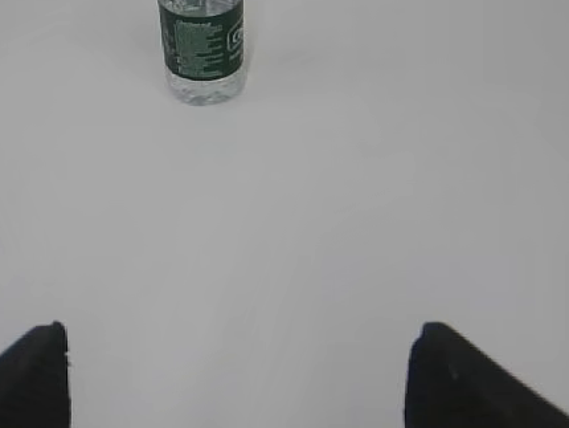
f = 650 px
For alignment with the bottle seen at 201,16, would you move the gripper left or right? Answer in a sentence. To bring the tool in line with the bottle seen at 201,16, nudge it left.
Up or down, in the image from the gripper's camera, to point the fingers at the bottle seen at 201,16? Answer in a sentence. To face the bottle seen at 201,16 head-on, the arm should shift in its camera frame up.
How far is the bottle seen at 201,16 beyond where the jaws currently end, along the gripper axis? Answer in a sentence. Measured along the approach axis, the fingertips are short of the bottle seen at 201,16 by 34.4 centimetres.
